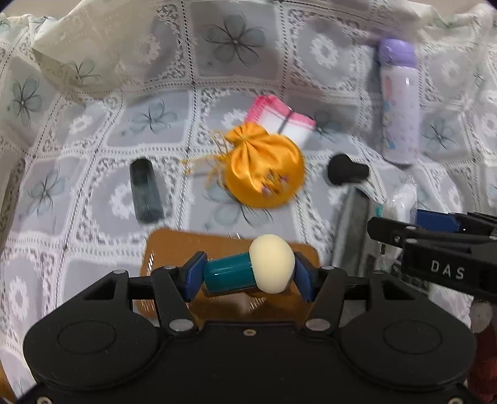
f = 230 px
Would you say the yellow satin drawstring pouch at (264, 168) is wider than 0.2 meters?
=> Nope
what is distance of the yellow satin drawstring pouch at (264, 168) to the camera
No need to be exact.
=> 21 centimeters
